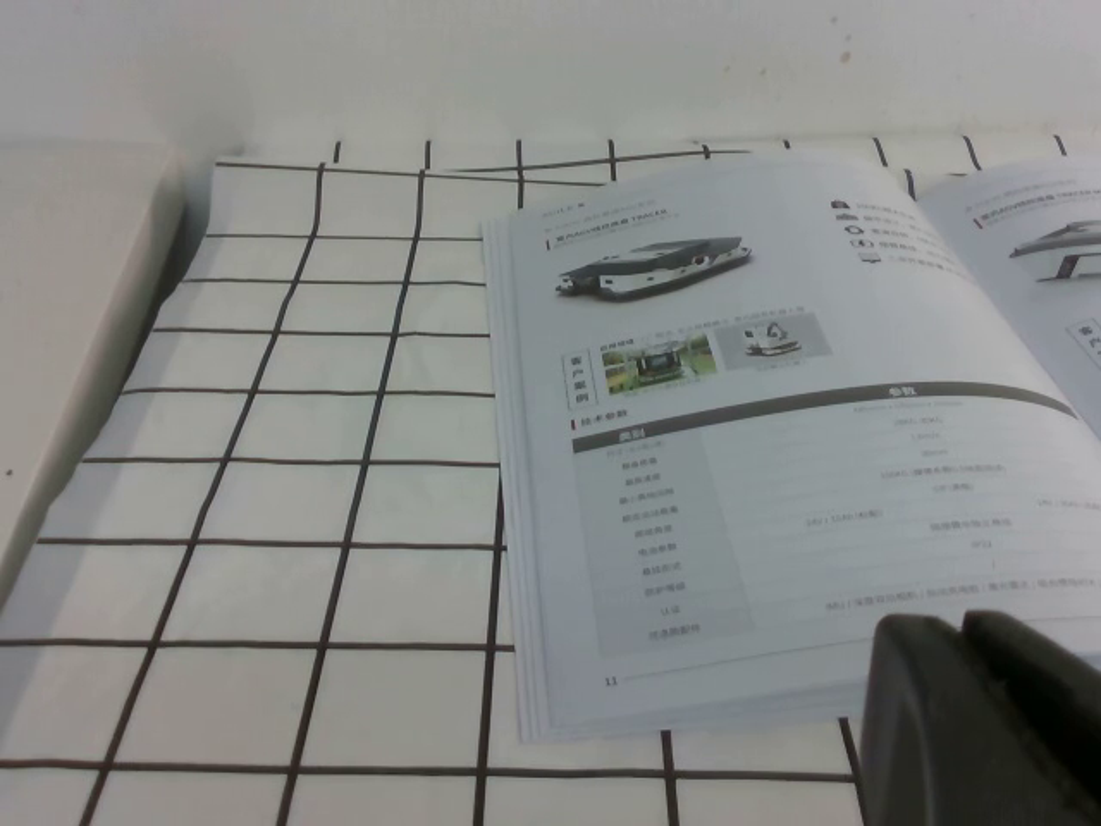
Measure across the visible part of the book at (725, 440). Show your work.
Physical size: about 20.9 cm
Opposite edges: (501, 458), (1076, 414)
Size in the image = sqrt((1076 - 501)^2 + (458 - 414)^2) = 577 px
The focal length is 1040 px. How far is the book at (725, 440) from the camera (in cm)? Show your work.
Depth = focal length * physical size / size in the image = 1040 * 20.9 / 577 = 37.7 cm
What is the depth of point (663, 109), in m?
0.572
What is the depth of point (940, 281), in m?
0.441
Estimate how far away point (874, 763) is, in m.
0.111
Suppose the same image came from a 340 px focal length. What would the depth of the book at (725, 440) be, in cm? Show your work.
Depth = focal length * physical size / size in the image = 340 * 20.9 / 577 = 12.3 cm
